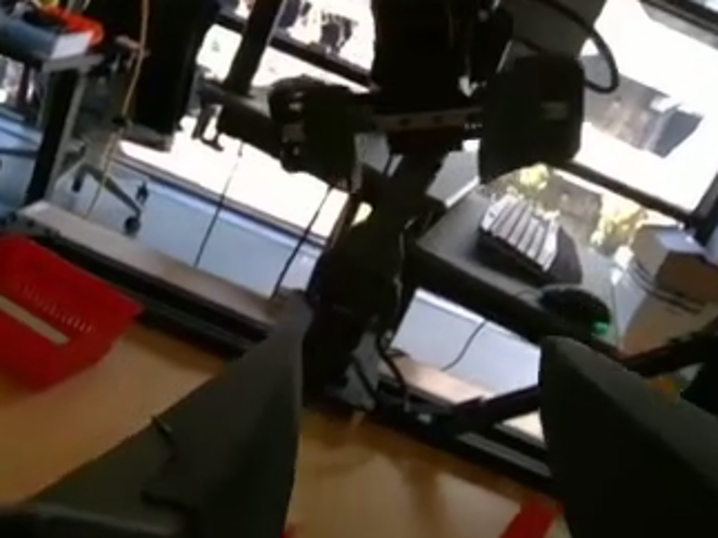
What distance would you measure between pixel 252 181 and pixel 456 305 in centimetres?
244.9

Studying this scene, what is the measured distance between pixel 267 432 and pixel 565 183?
145.47 inches

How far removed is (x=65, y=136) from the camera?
2.474m

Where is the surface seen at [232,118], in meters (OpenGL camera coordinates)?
(-0.221, 0.260, -1.234)

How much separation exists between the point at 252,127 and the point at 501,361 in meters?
0.574

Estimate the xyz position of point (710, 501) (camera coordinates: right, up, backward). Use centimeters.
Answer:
(3.0, -2.0, -6.2)

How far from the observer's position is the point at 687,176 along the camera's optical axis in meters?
3.530

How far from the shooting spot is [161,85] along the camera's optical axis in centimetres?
289.1

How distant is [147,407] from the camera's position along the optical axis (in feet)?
2.077

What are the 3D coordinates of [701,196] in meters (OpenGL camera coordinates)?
(1.691, 0.359, -3.556)

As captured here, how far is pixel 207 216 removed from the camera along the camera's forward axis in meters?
3.441

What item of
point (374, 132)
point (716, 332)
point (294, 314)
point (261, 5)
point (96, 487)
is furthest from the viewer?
point (261, 5)

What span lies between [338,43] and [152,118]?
920 mm

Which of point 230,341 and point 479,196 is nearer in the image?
point 230,341

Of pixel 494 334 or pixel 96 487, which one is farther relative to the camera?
pixel 494 334

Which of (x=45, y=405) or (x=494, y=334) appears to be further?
(x=494, y=334)

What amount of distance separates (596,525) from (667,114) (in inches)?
147.44

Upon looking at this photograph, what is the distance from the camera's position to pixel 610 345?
1.124 m

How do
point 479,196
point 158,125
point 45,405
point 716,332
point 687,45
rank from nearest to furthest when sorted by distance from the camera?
1. point 45,405
2. point 716,332
3. point 479,196
4. point 158,125
5. point 687,45

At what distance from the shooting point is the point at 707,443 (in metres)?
0.070

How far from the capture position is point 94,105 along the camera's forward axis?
2.719m

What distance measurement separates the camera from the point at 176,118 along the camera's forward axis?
2.957m
